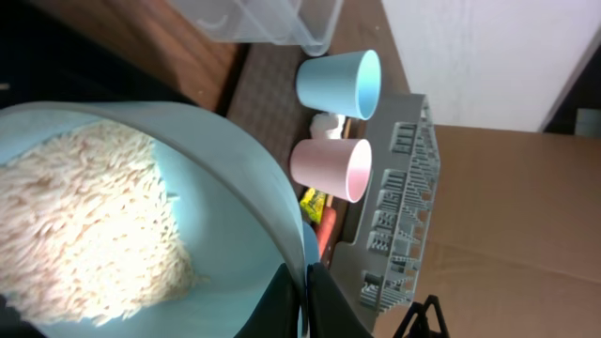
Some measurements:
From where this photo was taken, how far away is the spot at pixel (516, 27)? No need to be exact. 57 cm.
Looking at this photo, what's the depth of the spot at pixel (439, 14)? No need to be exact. 58 cm.
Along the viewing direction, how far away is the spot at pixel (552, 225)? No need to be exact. 87 cm.
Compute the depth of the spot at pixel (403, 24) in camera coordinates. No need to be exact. 63 cm.
